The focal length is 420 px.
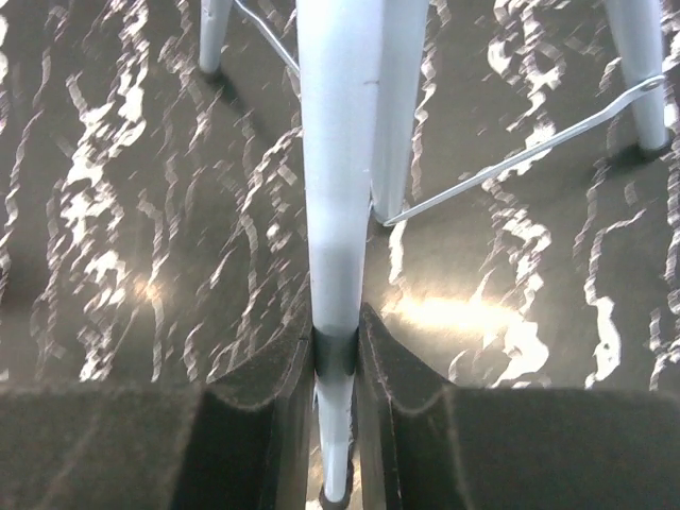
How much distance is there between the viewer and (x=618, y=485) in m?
0.029

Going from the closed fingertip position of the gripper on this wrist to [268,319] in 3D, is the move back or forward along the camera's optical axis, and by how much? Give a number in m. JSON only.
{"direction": "forward", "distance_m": 0.154}

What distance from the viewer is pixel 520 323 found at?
28.3 centimetres

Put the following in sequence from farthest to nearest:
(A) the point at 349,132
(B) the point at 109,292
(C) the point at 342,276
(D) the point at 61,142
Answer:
(D) the point at 61,142 > (B) the point at 109,292 > (C) the point at 342,276 > (A) the point at 349,132

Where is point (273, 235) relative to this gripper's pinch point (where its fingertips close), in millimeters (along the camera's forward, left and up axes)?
(164, 49, 38)

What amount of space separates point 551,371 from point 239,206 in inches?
9.89

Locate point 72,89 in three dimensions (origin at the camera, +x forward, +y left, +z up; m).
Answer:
(0.355, 0.231, 0.146)

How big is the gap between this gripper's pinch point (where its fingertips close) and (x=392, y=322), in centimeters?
15.1

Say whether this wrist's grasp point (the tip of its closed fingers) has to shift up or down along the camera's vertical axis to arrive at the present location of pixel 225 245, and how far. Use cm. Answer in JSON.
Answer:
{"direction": "up", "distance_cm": 3.0}

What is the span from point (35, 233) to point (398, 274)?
0.295 metres

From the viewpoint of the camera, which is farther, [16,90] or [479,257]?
[16,90]

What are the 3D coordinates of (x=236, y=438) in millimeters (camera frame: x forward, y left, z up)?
(46, 12, -20)

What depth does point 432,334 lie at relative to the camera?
0.947ft

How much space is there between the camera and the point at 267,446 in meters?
0.052

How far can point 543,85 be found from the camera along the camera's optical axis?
0.310 m

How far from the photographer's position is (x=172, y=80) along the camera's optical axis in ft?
1.135

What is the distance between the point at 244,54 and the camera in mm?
343

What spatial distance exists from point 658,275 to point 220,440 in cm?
32.8

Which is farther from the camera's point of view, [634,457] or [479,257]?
[479,257]

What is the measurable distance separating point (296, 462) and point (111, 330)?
0.287m

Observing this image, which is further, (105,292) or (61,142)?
(61,142)

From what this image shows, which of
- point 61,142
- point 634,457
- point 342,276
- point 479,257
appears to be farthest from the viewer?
point 61,142

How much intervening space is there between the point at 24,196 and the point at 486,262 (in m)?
0.373

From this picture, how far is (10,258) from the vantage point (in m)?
0.335

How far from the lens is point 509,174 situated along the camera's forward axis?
30.2cm

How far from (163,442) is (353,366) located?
0.099 metres

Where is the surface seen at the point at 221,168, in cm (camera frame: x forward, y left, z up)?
(32.7, 9.4, 7.1)
